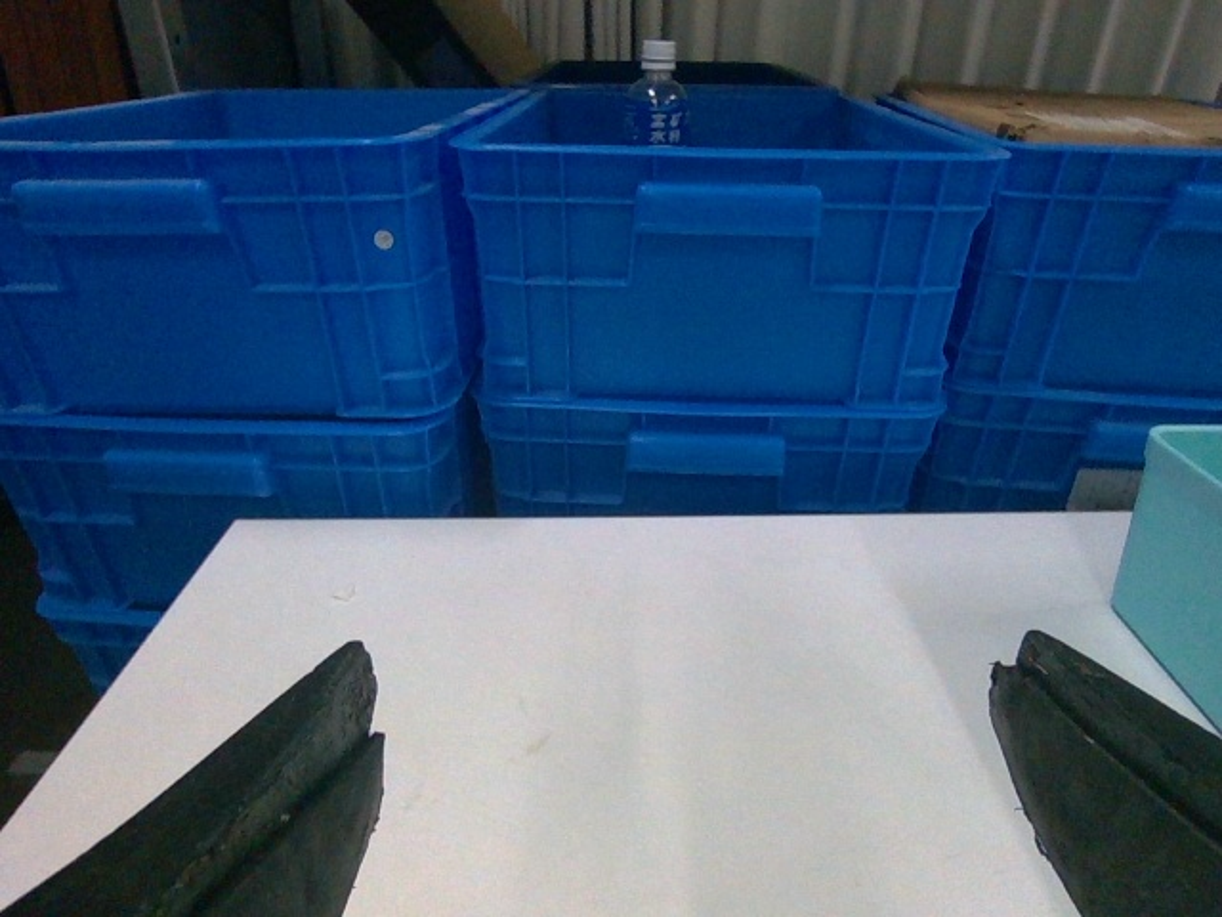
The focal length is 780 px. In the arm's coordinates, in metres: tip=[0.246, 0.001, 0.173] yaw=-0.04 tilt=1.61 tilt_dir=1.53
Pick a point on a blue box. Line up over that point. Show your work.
Blue box: at (1175, 554)
Going straight down, the gripper lands: below the image
Gap right in the image ≈ 0.248 m
Gap up in the image ≈ 0.219 m
Image right, in the arm's axes = (cos(yaw), sin(yaw)) = (cos(-0.04), sin(-0.04)) = (0.999, -0.040)
Image up, in the arm's axes = (-sin(yaw), cos(yaw)) = (0.040, 0.999)
Move = gap right * image right + gap up * image up = 0.248 * (0.999, -0.040) + 0.219 * (0.040, 0.999) = (0.257, 0.209) m
Target = tip + move = (0.246, 0.001) + (0.257, 0.209) = (0.503, 0.210) m
Length of the move = sqrt(0.257^2 + 0.209^2) = 0.331 m
Lined up to begin with (within 0.02 m)? 0.331 >= 0.02, so no
